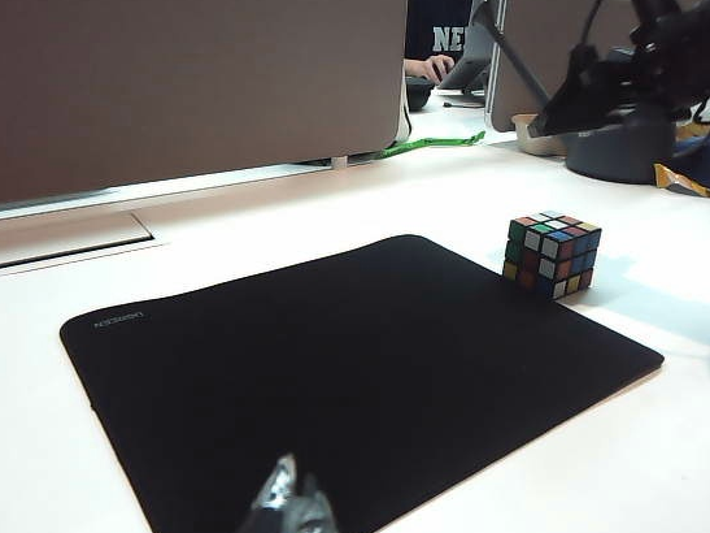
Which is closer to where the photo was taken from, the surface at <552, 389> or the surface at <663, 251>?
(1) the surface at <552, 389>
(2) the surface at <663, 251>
(1) the surface at <552, 389>
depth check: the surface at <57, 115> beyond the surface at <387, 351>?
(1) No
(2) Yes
(2) Yes
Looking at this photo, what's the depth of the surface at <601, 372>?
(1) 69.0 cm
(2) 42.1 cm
(2) 42.1 cm
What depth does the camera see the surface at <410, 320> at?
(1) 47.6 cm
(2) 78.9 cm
(1) 47.6 cm
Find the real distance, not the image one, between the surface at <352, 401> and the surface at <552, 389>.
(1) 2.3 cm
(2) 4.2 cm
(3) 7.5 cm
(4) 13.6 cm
(4) 13.6 cm
